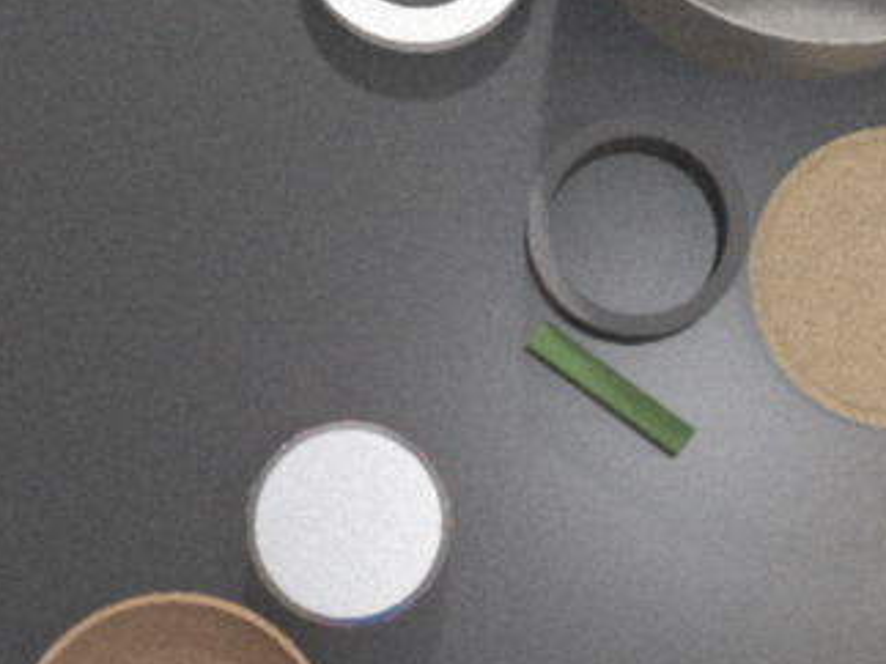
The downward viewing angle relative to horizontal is 85°.
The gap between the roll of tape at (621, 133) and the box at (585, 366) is 0.3 in.
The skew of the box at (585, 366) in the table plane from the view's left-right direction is 36°.
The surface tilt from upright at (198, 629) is 42°.
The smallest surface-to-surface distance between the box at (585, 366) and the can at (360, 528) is 2.5 in.
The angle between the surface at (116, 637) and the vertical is 39°.
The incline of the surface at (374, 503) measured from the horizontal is 0°.
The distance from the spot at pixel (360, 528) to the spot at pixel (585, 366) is 4.6 in.
